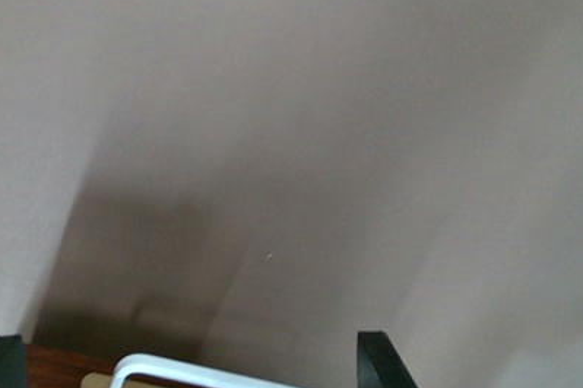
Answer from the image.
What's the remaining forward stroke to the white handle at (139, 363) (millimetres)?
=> 228
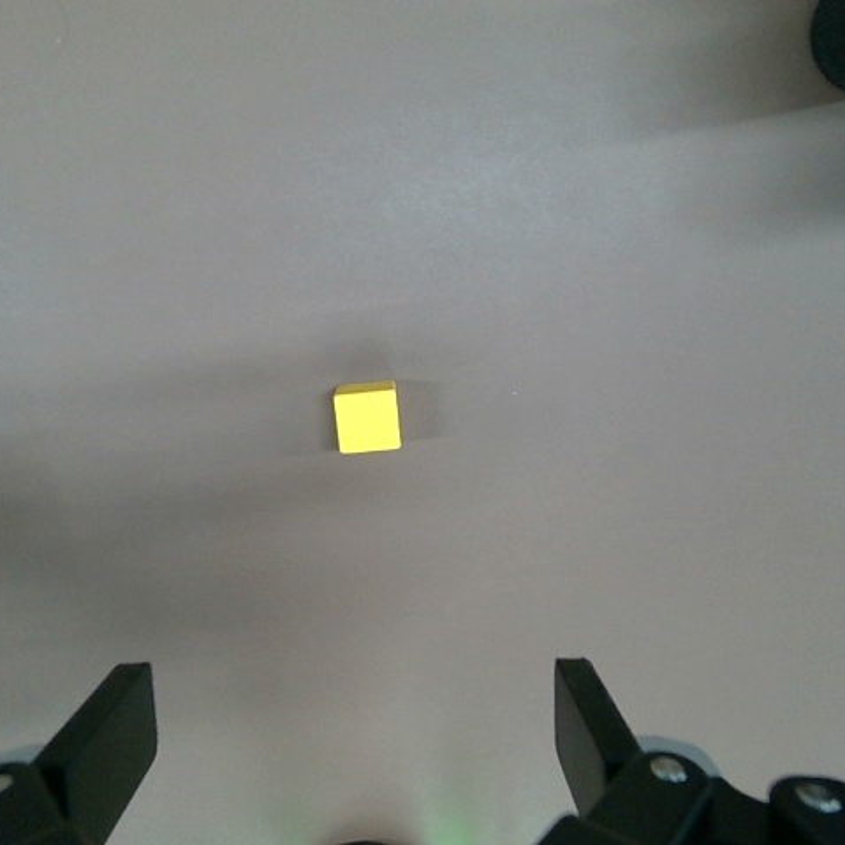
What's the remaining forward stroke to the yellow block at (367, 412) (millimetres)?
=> 384
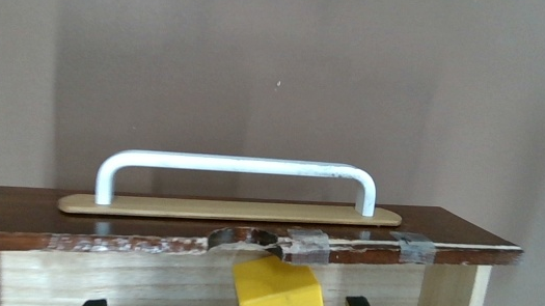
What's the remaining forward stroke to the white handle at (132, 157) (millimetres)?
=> 64
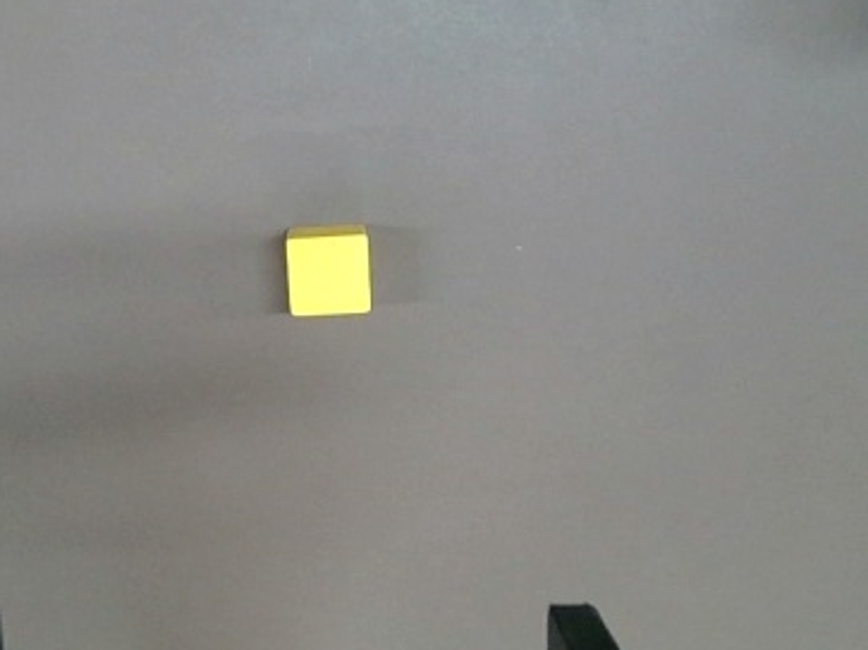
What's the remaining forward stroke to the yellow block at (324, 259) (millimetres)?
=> 405
